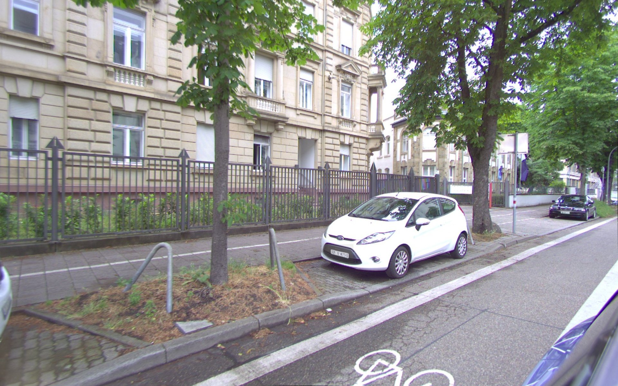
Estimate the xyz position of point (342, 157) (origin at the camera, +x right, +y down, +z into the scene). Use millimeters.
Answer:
(2459, -1978, 20666)

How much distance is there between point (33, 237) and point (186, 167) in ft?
24.0

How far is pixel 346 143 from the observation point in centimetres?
2074

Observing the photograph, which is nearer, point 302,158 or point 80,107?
point 80,107

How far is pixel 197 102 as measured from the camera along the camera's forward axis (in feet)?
13.9

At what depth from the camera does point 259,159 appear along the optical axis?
20385 millimetres

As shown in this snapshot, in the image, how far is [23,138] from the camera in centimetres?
1084

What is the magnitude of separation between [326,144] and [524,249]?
1252 cm

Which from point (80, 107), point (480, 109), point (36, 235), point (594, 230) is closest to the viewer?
point (36, 235)

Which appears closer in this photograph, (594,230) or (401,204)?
(401,204)

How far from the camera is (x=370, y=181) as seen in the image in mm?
13025

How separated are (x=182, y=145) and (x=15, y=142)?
18.0 ft

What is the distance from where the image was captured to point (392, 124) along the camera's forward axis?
35.0 m

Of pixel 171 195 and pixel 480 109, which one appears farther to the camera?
pixel 480 109

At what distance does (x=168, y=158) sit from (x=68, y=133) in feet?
19.6

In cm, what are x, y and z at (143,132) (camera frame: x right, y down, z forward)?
(-648, -220, 1283)

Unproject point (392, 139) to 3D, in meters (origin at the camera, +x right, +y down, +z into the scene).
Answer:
(9.57, -5.26, 34.95)

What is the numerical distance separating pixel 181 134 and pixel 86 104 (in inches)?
135

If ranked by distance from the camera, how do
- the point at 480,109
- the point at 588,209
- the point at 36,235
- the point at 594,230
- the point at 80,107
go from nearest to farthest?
1. the point at 36,235
2. the point at 480,109
3. the point at 80,107
4. the point at 594,230
5. the point at 588,209

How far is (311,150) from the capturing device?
64.6 ft

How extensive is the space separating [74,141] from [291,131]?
32.6 ft

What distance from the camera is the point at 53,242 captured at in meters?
6.30

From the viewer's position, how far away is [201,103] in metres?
4.42
